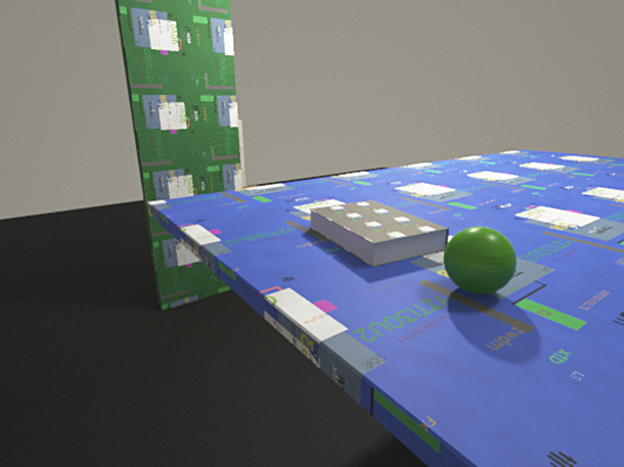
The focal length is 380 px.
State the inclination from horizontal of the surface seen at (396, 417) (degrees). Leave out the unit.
90
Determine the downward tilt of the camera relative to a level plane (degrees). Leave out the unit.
19
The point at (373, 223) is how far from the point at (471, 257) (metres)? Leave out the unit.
0.192
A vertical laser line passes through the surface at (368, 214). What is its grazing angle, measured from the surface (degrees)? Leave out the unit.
90
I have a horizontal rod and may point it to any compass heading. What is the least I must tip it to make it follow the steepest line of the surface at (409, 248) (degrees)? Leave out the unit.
90
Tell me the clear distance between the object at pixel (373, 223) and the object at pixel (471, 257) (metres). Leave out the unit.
0.069
